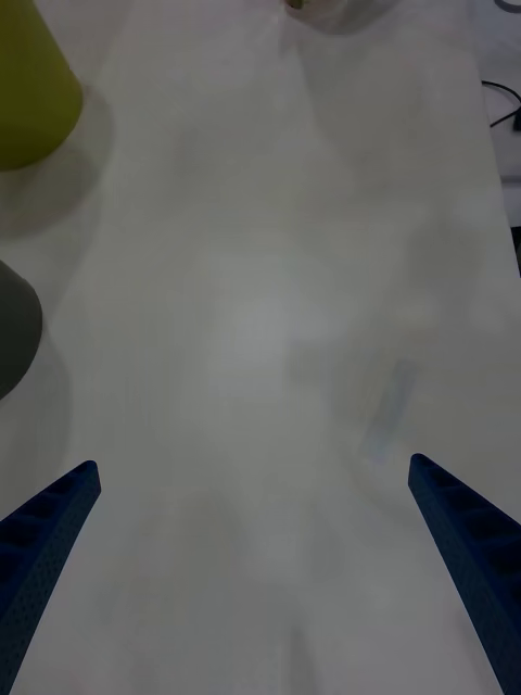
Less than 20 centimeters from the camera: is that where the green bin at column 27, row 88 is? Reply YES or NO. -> NO
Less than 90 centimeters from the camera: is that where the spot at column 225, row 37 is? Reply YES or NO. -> YES
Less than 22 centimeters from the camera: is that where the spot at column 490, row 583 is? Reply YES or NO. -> YES
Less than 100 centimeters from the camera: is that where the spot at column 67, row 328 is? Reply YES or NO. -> YES
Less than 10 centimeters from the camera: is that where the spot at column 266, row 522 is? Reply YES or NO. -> NO
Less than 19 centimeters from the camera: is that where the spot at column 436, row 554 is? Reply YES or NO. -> NO
